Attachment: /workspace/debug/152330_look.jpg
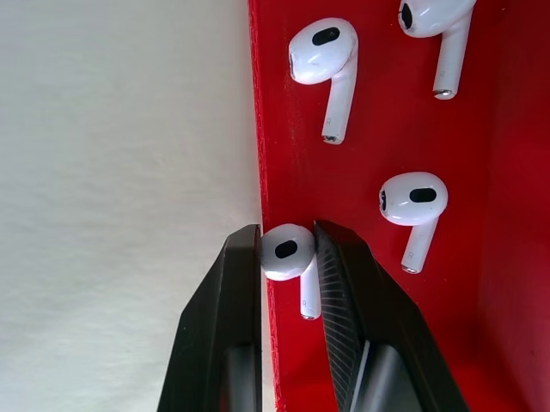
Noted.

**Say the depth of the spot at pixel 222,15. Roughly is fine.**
~4 inches.

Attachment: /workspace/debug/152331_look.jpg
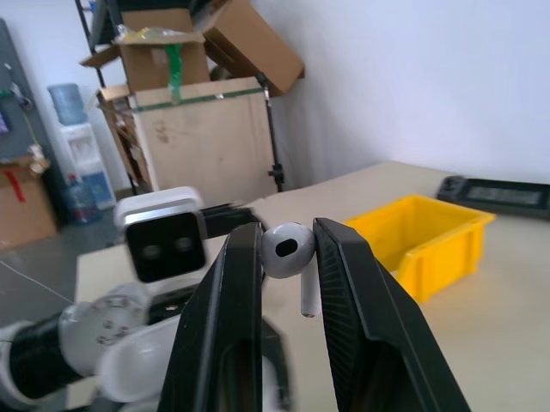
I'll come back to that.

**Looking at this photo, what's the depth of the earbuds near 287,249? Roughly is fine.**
~4 inches.

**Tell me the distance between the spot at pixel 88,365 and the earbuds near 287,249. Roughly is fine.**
~9 inches.

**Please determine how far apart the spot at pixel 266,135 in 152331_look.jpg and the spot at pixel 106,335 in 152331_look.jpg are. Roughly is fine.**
~43 inches.

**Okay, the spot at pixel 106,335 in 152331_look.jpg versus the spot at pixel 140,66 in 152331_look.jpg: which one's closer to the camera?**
The spot at pixel 106,335 in 152331_look.jpg.

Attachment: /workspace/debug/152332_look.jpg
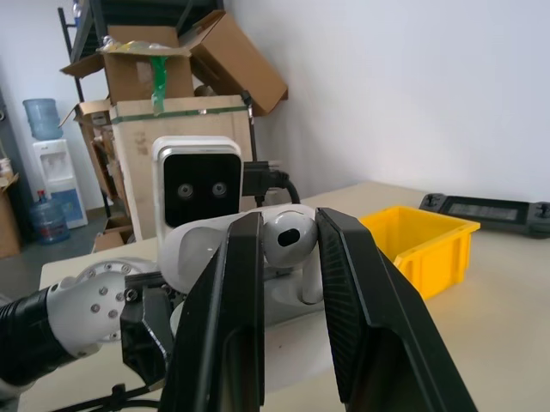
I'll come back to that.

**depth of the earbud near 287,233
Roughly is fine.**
~4 inches.

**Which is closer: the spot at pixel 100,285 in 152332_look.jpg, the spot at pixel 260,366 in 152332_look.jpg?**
The spot at pixel 260,366 in 152332_look.jpg.

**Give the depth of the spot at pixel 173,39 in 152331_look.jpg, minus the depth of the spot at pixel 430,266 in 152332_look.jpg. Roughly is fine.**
24 inches.

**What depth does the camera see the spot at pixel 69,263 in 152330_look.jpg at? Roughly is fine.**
~4 inches.

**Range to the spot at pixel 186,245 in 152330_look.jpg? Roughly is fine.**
~4 inches.

